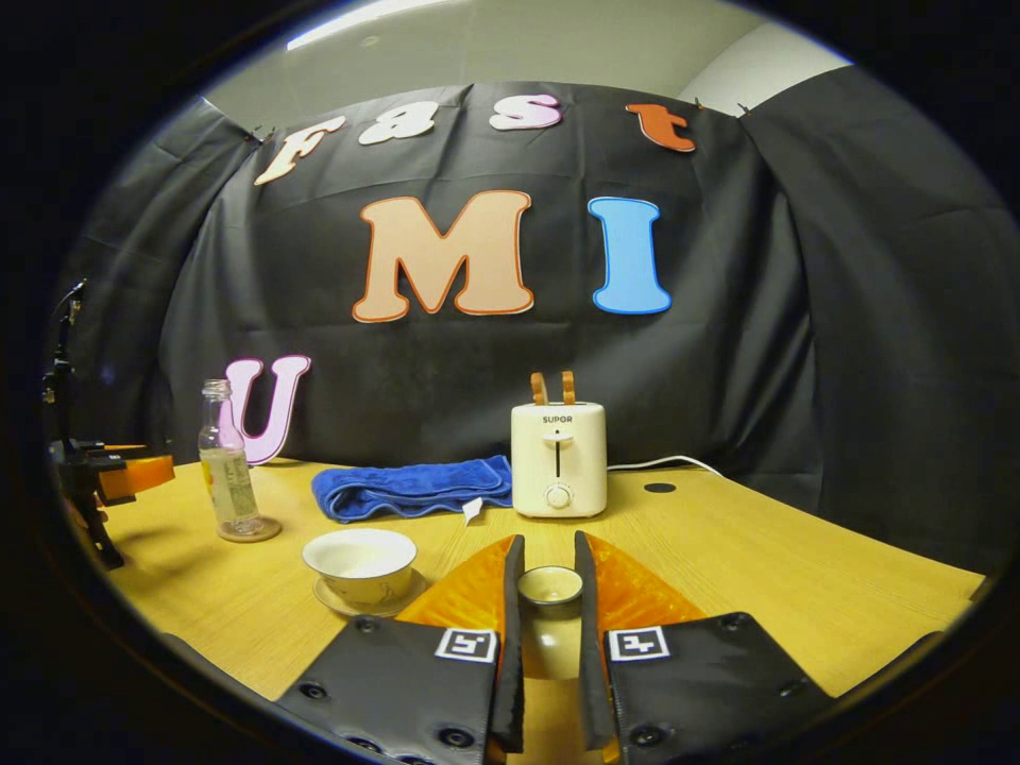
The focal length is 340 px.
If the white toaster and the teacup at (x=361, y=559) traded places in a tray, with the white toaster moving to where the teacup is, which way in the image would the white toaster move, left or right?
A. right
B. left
B

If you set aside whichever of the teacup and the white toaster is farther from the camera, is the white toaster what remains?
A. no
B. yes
A

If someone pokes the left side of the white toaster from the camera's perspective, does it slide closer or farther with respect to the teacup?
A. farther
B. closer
A

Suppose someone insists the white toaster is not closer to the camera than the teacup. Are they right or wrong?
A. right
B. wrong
A

